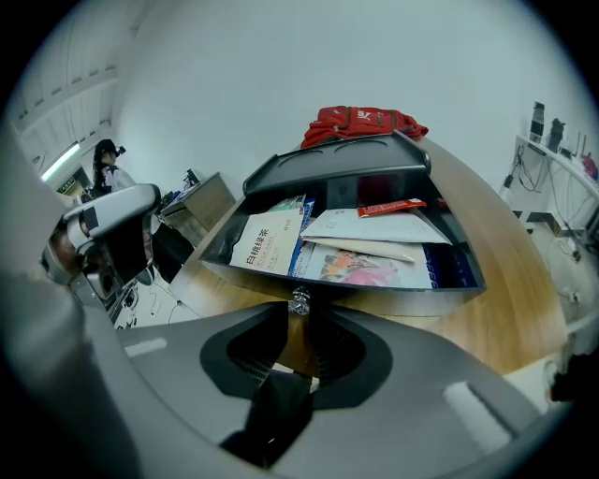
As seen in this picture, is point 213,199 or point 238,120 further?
point 213,199

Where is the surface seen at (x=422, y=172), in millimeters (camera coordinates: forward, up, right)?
(113, 67, 127)

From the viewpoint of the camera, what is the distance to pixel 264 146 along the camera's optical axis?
90.7 cm

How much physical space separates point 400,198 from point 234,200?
1.57 metres

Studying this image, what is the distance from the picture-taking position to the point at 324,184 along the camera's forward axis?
161mm

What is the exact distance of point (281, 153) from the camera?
921 mm

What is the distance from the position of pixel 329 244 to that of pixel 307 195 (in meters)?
0.08

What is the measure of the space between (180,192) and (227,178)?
2.414ft

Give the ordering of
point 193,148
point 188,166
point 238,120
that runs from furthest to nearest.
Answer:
point 188,166, point 193,148, point 238,120

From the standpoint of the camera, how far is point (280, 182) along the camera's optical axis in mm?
181

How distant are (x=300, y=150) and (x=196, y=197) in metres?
1.21

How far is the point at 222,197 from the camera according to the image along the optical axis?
1.29 metres

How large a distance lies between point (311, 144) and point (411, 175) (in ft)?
1.62

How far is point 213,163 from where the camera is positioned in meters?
1.13

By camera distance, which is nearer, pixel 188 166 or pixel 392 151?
pixel 392 151

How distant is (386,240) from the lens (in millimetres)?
125

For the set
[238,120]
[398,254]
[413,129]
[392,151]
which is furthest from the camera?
[238,120]

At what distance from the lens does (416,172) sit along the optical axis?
0.12 metres

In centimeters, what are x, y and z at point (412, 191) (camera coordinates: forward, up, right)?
(13.3, 5.2, 12.7)

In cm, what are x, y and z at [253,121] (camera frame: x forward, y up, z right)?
(77.5, 78.7, -32.3)

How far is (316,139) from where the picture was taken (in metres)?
0.48

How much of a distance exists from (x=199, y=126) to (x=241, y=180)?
0.61 m

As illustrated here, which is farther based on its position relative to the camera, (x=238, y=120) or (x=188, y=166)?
(x=188, y=166)
